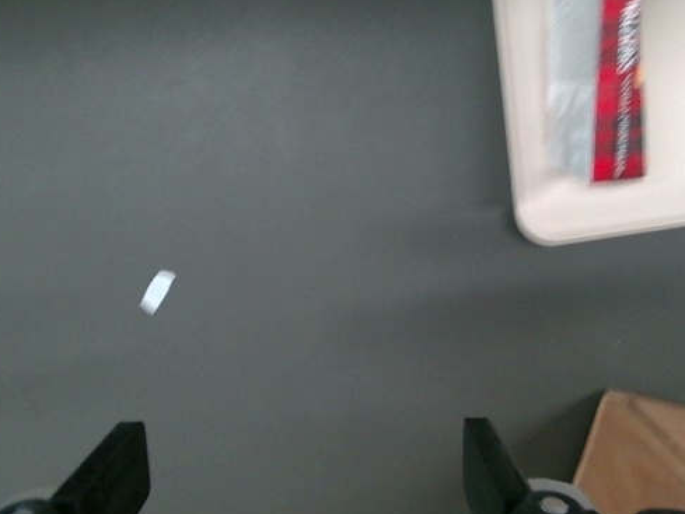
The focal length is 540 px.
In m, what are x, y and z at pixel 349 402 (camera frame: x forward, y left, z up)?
(0.538, -0.007, -0.144)

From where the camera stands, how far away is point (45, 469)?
570 millimetres

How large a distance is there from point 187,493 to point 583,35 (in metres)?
0.561

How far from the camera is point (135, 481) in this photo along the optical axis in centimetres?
14.0

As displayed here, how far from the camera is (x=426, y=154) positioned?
0.481 meters

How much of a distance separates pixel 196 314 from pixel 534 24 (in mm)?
399

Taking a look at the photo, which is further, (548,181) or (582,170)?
(548,181)

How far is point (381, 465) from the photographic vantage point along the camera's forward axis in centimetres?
55.1

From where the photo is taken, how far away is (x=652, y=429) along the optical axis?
45.1 cm

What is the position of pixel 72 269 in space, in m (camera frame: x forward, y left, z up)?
(0.521, 0.260, -0.012)

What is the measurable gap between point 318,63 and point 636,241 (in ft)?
1.071

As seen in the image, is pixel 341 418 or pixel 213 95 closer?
pixel 213 95

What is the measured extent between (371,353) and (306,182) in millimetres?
175

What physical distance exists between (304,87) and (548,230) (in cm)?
25.2

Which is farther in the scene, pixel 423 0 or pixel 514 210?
pixel 514 210

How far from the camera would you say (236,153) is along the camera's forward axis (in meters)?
0.489

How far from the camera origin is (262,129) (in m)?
0.483

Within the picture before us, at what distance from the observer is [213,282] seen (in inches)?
20.38

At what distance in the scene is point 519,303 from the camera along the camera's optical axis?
0.508m

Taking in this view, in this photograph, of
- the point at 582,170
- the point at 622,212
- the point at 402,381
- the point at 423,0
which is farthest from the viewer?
the point at 402,381

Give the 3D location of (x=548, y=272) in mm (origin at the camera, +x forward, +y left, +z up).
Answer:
(500, -190, -14)

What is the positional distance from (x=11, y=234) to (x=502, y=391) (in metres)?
0.495

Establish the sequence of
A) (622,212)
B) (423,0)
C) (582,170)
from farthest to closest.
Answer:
(622,212) → (423,0) → (582,170)
